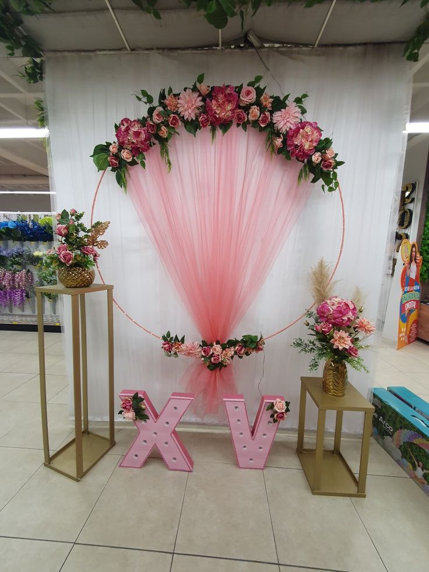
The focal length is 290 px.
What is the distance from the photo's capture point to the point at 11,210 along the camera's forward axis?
418 inches

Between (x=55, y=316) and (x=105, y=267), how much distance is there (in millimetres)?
2971

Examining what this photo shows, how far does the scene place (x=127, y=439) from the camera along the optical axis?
6.48 ft

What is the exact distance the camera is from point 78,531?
133cm

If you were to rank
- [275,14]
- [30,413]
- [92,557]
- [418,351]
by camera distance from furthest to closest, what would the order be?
[418,351]
[30,413]
[275,14]
[92,557]

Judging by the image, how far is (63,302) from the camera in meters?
2.05

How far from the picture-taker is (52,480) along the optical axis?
162cm

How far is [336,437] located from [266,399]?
0.60 meters

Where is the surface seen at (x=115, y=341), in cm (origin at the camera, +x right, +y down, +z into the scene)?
(-71, 40, 206)

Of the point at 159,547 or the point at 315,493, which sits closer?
the point at 159,547

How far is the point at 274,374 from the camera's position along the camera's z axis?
6.63 ft

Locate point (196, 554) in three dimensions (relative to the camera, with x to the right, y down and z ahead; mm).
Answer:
(-79, 1157, 1237)

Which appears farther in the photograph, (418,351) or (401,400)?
(418,351)

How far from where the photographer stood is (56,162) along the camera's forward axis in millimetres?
1894

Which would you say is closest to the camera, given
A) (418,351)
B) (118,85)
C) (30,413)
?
(118,85)

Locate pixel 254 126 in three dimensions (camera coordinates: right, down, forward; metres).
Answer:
(0.24, -0.94, 1.70)

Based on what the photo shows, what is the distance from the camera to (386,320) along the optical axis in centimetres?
441

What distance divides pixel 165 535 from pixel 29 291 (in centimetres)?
408

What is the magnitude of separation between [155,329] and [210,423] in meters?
0.81

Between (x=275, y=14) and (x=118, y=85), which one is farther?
(x=118, y=85)

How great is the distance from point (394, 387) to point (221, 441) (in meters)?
1.41

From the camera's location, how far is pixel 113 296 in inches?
78.8

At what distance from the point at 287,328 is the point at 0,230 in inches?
167
